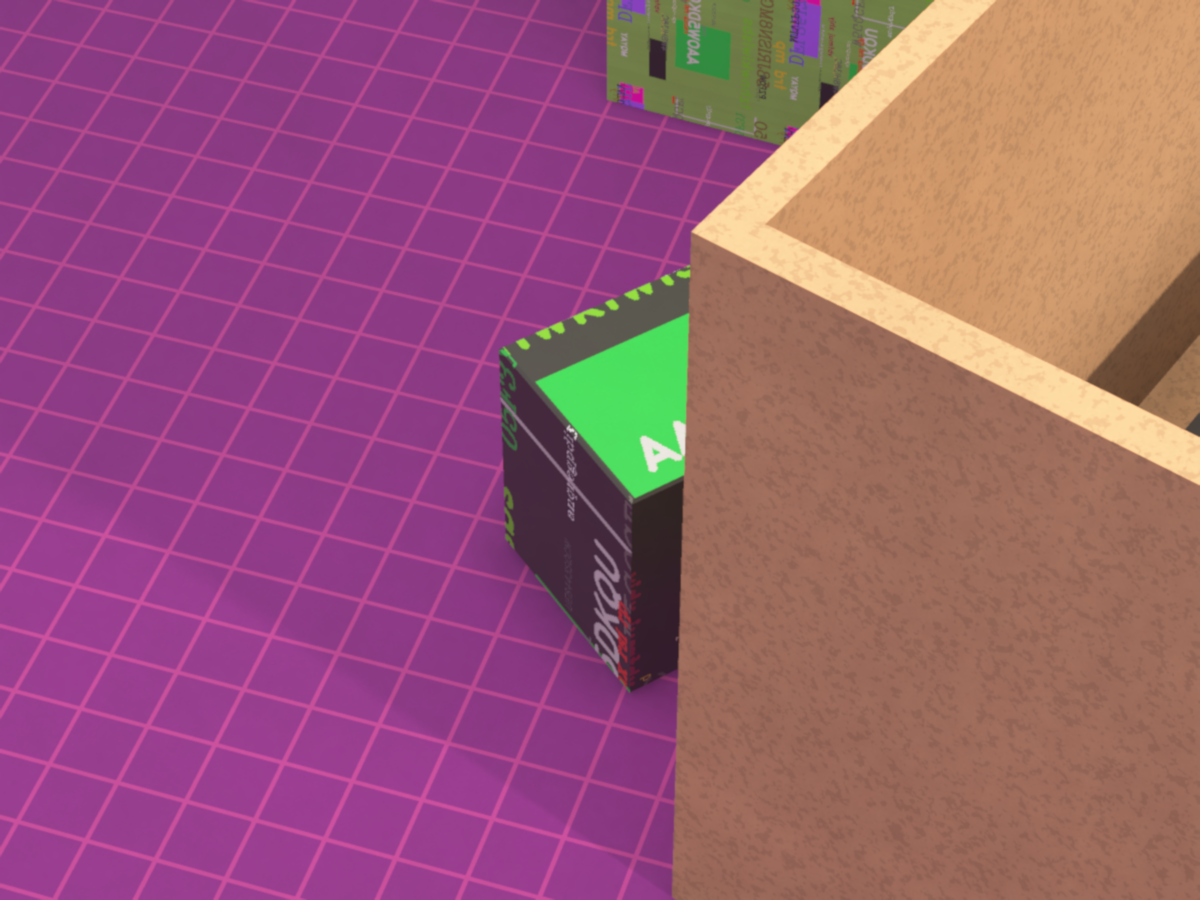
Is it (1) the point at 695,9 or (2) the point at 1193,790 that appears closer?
(2) the point at 1193,790

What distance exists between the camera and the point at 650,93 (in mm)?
923

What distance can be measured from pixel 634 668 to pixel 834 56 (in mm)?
216

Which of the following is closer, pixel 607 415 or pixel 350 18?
pixel 607 415

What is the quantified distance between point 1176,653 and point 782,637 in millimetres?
102

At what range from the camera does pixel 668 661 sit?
30.48 inches

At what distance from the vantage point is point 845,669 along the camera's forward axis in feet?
2.06

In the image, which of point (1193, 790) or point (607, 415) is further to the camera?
point (607, 415)

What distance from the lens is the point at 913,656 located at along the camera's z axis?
610mm

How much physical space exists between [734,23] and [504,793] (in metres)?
0.26

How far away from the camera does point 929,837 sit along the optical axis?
64.6cm

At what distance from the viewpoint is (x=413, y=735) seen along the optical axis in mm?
765

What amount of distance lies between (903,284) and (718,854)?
0.485 feet

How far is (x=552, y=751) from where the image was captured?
0.76 meters

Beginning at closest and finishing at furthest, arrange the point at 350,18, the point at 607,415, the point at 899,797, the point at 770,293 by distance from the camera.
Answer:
the point at 770,293 → the point at 899,797 → the point at 607,415 → the point at 350,18

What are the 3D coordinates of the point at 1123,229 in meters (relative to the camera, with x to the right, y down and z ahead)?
(0.131, -0.055, 0.757)

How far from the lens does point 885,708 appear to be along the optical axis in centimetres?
62.7

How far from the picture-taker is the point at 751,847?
2.279ft

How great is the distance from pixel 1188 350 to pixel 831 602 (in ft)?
0.90

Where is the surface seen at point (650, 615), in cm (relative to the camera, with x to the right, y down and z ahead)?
(1.3, 4.1, 75.6)

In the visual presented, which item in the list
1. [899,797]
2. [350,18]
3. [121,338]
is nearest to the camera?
[899,797]

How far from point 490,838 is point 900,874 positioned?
12.3 centimetres

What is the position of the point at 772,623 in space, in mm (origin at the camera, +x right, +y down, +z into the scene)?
(36, 36, 634)
